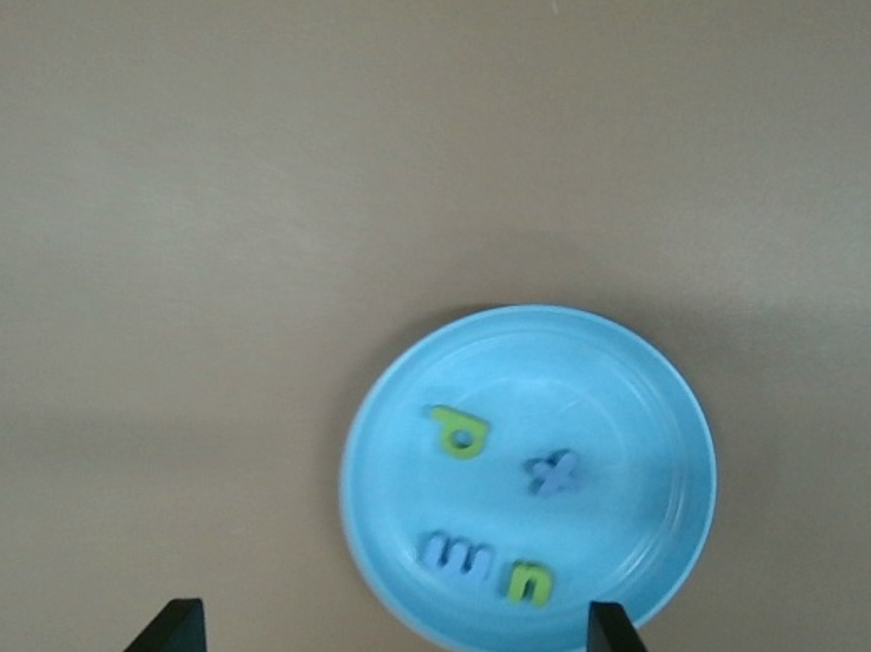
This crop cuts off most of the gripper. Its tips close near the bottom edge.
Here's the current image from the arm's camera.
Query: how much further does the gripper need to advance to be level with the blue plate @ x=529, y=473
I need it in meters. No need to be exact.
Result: 0.20 m
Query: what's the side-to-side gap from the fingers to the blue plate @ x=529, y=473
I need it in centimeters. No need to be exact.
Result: 6 cm to the right
